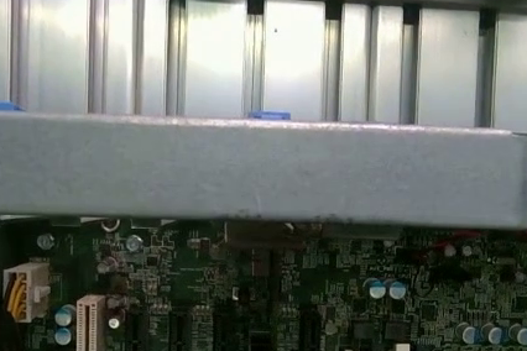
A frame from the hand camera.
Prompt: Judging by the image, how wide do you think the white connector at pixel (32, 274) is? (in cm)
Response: 2.1 cm

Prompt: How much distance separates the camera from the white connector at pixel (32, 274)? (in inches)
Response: 8.2 in

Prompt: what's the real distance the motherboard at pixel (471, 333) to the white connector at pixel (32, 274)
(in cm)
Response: 19.9 cm

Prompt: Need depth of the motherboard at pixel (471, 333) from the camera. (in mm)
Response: 225 mm

